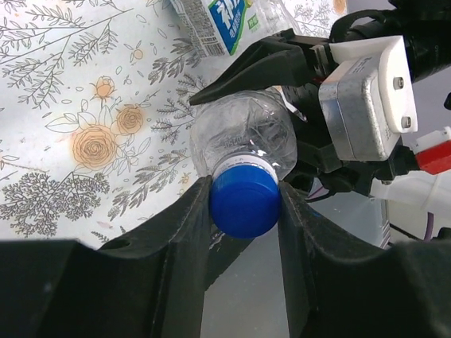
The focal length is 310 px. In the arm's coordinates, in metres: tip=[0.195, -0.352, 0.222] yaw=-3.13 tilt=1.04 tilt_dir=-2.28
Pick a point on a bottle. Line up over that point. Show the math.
Bottle: at (242, 134)
Going straight down, the gripper lands at: (84, 144)
Offset right in the image ≈ 0.019 m
Offset up in the image ≈ 0.022 m
Image right, in the arm's axes = (cos(yaw), sin(yaw)) = (cos(-3.13), sin(-3.13)) = (-1.000, -0.012)
Image up, in the arm's axes = (-sin(yaw), cos(yaw)) = (0.012, -1.000)
Move = offset right * image right + offset up * image up = 0.019 * (-1.000, -0.012) + 0.022 * (0.012, -1.000) = (-0.019, -0.022) m
New position = tip + move = (0.195, -0.352) + (-0.019, -0.022) = (0.176, -0.374) m
Distance to move = sqrt((-0.019)^2 + (-0.022)^2) = 0.029 m
Lined up before moving (within 0.02 m)? 0.029 >= 0.02, so no
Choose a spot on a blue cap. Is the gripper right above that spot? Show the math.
Blue cap: at (244, 194)
Going straight down, the gripper lands at: (84, 144)
Offset right in the image ≈ -0.014 m, ignoring height (the point only appears right of the landing spot because of the viewpoint)
Offset up in the image ≈ 0.002 m
Image right, in the arm's axes = (cos(yaw), sin(yaw)) = (cos(-3.13), sin(-3.13)) = (-1.000, -0.012)
Image up, in the arm's axes = (-sin(yaw), cos(yaw)) = (0.012, -1.000)
Move = offset right * image right + offset up * image up = -0.014 * (-1.000, -0.012) + 0.002 * (0.012, -1.000) = (0.014, -0.002) m
New position = tip + move = (0.195, -0.352) + (0.014, -0.002) = (0.209, -0.354) m
Distance to move = sqrt(0.014^2 + (-0.002)^2) = 0.014 m
Lined up (within 0.02 m)? 0.014 < 0.02, so yes
